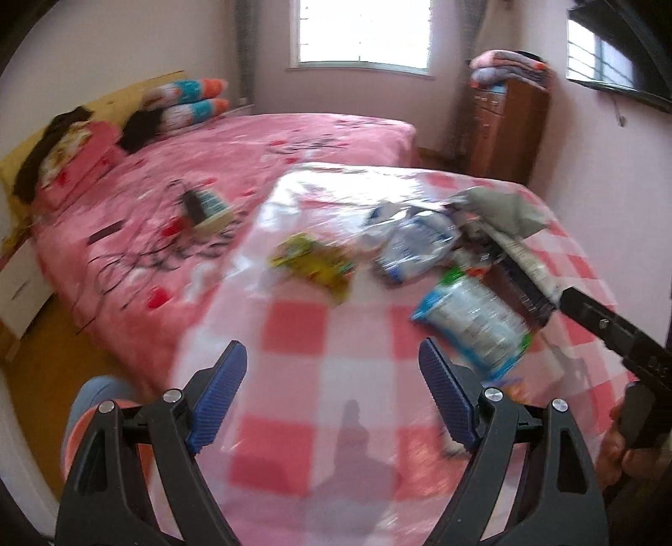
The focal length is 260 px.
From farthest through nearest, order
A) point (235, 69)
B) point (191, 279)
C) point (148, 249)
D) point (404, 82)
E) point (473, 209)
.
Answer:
1. point (235, 69)
2. point (404, 82)
3. point (148, 249)
4. point (191, 279)
5. point (473, 209)

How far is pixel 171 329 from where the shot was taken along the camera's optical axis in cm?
31.5

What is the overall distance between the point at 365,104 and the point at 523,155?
65.74 inches

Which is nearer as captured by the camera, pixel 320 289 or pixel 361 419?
pixel 361 419

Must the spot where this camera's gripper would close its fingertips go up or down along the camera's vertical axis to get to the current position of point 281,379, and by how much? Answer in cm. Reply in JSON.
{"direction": "down", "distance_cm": 4.7}

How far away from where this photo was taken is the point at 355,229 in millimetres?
331

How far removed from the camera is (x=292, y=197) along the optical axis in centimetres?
39.1

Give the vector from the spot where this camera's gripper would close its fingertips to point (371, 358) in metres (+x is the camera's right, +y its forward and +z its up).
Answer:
(0.032, 0.070, -0.034)

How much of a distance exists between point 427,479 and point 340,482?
6.0 cm

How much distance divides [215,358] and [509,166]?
1.724 metres

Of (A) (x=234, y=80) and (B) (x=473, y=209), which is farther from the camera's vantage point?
(A) (x=234, y=80)

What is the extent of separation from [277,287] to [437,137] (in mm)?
2627

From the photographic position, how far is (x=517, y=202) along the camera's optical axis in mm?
228

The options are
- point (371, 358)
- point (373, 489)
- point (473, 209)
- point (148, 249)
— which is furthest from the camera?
point (148, 249)

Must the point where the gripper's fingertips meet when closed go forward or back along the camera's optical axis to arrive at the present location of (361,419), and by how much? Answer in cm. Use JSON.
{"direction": "forward", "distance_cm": 3.4}

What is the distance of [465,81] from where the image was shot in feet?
5.514

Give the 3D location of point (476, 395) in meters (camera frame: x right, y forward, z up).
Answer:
(0.049, 0.071, -0.041)

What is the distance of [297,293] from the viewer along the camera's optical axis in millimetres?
252

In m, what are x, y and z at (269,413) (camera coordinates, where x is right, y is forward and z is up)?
(-0.047, 0.167, -0.102)

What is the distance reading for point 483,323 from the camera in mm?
186

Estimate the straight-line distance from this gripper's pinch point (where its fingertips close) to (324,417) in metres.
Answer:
0.077

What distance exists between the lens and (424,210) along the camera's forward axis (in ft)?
0.987

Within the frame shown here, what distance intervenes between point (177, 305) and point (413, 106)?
2616mm

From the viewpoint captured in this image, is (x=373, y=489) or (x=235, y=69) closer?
(x=373, y=489)

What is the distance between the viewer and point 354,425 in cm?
16.1

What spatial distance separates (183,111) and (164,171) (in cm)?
104.3

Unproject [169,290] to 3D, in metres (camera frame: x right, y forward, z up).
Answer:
(-0.271, 0.366, -0.027)
